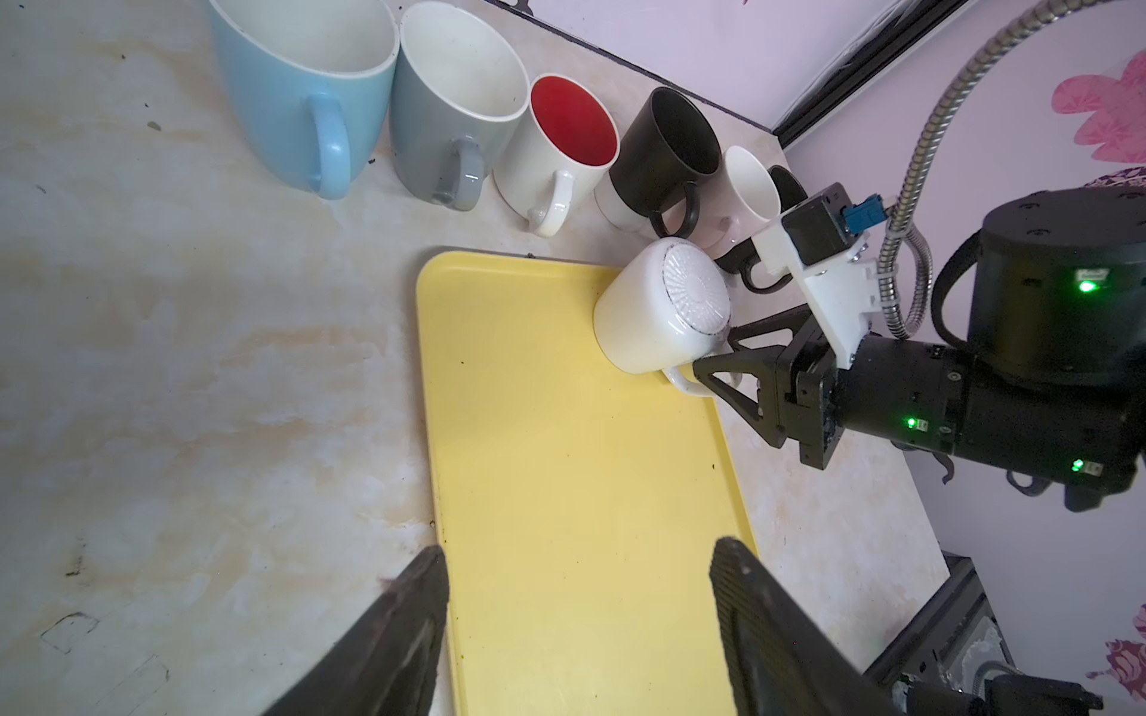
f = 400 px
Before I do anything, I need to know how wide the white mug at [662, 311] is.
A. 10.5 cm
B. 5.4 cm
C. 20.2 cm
A
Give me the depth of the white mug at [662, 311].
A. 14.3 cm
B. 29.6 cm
B
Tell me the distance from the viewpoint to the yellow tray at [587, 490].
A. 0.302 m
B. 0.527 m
A
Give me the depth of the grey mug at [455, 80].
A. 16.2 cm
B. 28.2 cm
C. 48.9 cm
B
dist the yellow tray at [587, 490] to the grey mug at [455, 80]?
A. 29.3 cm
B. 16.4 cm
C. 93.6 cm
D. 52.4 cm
A
